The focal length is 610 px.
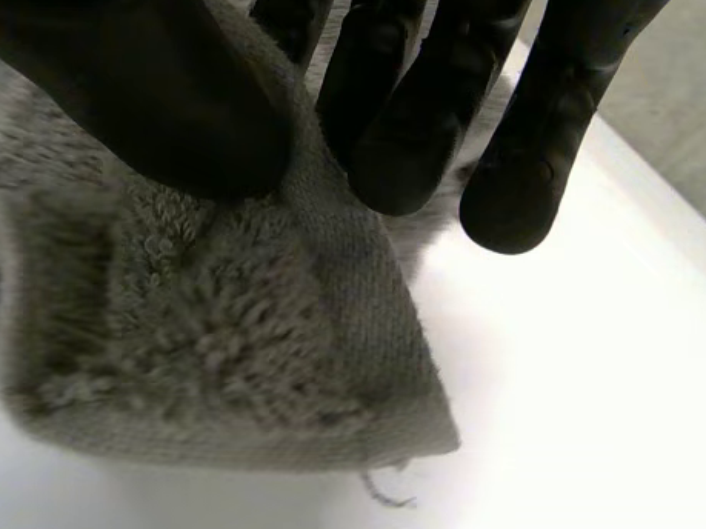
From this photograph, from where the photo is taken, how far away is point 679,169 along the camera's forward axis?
24.09 inches

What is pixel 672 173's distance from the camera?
616mm

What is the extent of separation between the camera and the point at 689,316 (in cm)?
36.8

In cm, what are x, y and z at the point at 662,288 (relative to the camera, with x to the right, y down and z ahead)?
(18.6, 1.4, 37.7)

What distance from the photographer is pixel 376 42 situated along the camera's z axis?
132mm

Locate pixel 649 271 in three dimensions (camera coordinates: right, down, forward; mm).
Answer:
(183, 4, 386)

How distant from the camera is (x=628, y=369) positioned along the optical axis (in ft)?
0.89

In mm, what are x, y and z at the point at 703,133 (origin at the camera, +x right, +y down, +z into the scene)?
(334, -126, 596)

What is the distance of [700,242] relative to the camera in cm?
52.1

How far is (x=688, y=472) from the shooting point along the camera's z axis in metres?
0.24

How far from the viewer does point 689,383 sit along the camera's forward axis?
30.0 cm

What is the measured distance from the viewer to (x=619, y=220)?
429 mm
